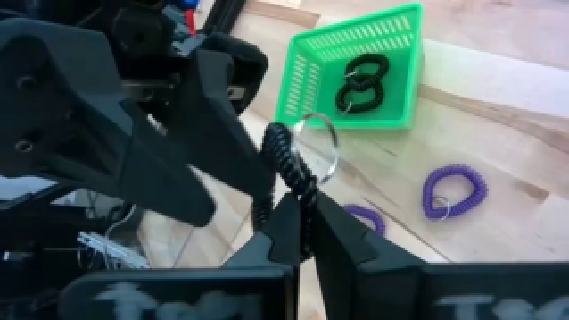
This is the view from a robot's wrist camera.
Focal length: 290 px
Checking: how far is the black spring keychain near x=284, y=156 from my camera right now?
110 mm
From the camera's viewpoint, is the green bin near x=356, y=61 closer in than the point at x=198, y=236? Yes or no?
yes
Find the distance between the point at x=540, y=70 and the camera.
232 mm
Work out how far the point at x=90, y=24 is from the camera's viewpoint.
115 mm
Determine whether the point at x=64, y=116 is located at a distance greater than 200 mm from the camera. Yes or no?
no
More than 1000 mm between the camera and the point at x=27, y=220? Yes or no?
no
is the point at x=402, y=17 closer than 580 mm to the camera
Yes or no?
yes
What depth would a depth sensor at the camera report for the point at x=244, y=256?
62 mm
